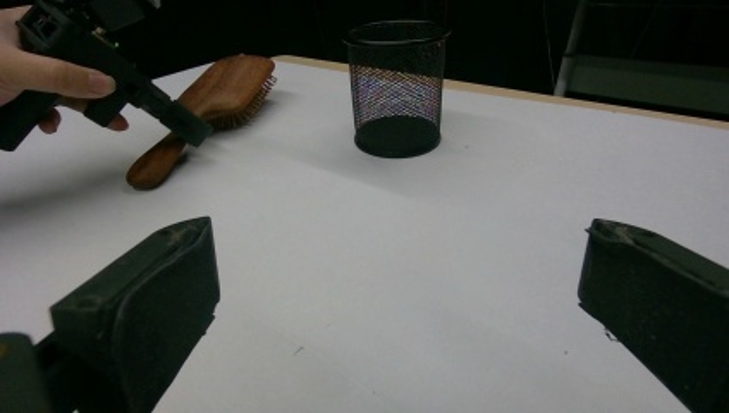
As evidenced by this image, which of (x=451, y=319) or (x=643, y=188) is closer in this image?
(x=451, y=319)

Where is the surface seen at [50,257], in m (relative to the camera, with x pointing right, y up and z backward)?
(-0.209, -0.034, -0.248)

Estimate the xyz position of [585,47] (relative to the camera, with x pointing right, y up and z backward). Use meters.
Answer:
(0.897, 0.641, -1.500)

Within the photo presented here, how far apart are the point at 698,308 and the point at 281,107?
44.0 centimetres

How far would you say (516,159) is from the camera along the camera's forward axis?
31.9 cm

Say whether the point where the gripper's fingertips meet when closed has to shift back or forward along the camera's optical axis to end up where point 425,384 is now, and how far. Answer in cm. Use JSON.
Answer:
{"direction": "forward", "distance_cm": 5.2}

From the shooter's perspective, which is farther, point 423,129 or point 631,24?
point 631,24

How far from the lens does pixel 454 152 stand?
0.334 meters

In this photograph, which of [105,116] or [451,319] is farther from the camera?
[105,116]

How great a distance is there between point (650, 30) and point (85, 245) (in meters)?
1.892

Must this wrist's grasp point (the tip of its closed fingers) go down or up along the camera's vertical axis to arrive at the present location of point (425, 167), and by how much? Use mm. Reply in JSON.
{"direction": "up", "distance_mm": 38}

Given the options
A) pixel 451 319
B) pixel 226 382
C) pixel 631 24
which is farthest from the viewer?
pixel 631 24

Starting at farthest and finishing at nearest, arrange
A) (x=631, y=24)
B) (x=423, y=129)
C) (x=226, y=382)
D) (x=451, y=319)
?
(x=631, y=24) → (x=423, y=129) → (x=451, y=319) → (x=226, y=382)

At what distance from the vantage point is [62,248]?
0.254 metres

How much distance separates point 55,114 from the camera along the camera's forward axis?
11.79 inches

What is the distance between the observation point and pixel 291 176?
0.317 m

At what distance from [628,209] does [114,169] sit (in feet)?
1.388

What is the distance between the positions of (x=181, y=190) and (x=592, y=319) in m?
0.300

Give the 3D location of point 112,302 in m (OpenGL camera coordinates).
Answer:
(-0.036, -0.014, -0.054)

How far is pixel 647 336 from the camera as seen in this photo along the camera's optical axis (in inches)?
2.89

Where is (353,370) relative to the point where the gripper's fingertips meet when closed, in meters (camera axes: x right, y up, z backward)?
(-0.014, -0.069, -0.059)

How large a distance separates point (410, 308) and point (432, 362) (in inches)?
1.26

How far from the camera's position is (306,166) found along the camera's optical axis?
1.083ft

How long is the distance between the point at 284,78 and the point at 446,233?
1.311ft

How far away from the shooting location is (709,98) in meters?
1.283

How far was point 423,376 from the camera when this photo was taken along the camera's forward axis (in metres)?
0.167

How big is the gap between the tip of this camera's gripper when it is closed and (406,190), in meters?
0.180
